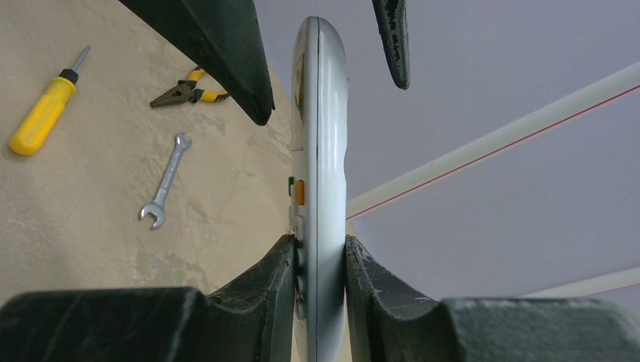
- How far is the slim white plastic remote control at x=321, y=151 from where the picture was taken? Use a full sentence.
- The distance between the lens and the slim white plastic remote control at x=321, y=151 is 121 mm.
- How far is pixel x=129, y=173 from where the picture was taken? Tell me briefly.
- The distance between the lens and pixel x=129, y=173 is 320 mm.
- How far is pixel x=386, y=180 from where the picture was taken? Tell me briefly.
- The distance between the lens and pixel x=386, y=180 is 676 mm.
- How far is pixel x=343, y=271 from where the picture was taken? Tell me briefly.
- The distance between the lens and pixel x=343, y=271 is 127 mm.
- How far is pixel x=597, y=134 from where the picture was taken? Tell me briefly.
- The distance between the lens and pixel x=597, y=134 is 512 mm.
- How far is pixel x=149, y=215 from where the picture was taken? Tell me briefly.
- The distance between the lens and pixel x=149, y=215 is 319 mm.
